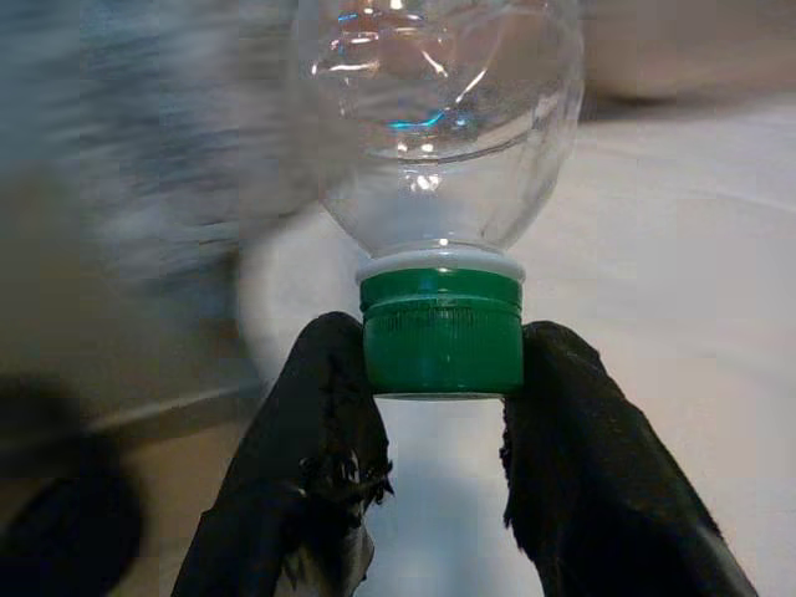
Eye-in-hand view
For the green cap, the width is 2.5 cm.
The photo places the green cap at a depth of 7.7 cm.
